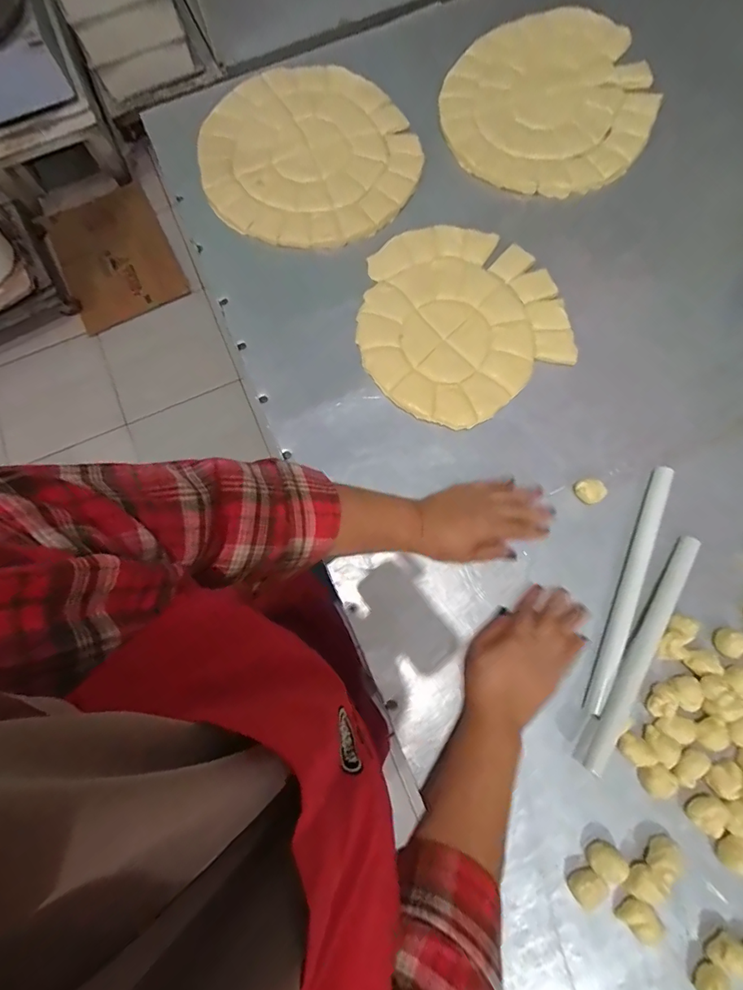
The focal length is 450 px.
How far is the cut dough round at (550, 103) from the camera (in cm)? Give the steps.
Edge pixels: (438, 103), (661, 103)
Physical span ≈ 32.7 cm
Span in pixels = 661 - 438 = 223 px
Depth = focal length * physical span / span in pixels = 450 * 32.7 / 223 = 66.0 cm
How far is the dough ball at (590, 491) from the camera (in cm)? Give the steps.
Edge pixels: (572, 490), (607, 490)
Physical span ≈ 3.9 cm
Span in pixels = 607 - 572 = 35 px
Depth = focal length * physical span / span in pixels = 450 * 3.9 / 35 = 50.1 cm
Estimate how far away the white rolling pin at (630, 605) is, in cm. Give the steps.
Edge pixels: (666, 466), (592, 715)
Physical span ≈ 28.0 cm
Span in pixels = sqrt((666 - 592)^2 + (715 - 466)^2) = 260 px
Depth = focal length * physical span / span in pixels = 450 * 28.0 / 260 = 48.5 cm
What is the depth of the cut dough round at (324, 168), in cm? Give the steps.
Edge pixels: (198, 157), (424, 157)
Physical span ≈ 33.0 cm
Span in pixels = 424 - 198 = 226 px
Depth = focal length * physical span / span in pixels = 450 * 33.0 / 226 = 65.7 cm
